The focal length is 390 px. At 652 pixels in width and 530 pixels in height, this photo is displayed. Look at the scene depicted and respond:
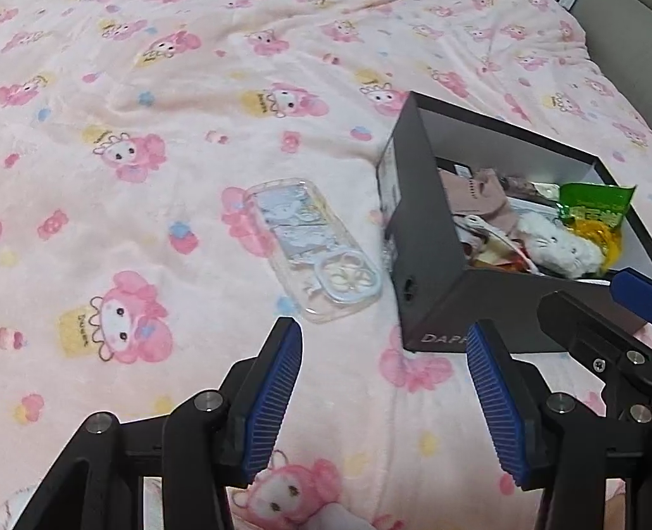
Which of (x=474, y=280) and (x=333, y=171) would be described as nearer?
(x=474, y=280)

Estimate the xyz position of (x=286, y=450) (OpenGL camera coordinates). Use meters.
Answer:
(-0.031, -0.131, -0.253)

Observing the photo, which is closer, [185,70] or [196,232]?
[196,232]

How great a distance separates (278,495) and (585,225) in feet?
1.53

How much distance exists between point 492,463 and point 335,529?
0.14 meters

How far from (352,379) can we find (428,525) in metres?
0.14

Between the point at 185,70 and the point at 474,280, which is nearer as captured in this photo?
the point at 474,280

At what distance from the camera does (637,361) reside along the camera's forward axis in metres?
0.10

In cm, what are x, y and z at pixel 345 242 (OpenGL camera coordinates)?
(1.9, 2.1, -37.1)

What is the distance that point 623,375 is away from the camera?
100 millimetres

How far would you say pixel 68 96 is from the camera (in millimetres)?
383

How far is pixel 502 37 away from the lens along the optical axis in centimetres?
80.5

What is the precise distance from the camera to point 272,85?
0.48m

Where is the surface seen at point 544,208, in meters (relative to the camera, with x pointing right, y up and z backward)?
(0.286, 0.072, -0.452)

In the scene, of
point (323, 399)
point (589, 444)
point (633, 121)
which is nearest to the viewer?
point (589, 444)

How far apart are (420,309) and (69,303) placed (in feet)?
0.95

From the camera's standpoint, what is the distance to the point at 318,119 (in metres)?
0.47

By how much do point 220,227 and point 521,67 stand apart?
30.72 inches

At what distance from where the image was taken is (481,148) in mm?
428

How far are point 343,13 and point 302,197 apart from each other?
52.7 cm

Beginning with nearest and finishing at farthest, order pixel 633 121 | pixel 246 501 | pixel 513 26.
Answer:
1. pixel 246 501
2. pixel 633 121
3. pixel 513 26

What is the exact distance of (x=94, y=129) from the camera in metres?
0.37

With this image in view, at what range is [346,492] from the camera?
24.8 centimetres
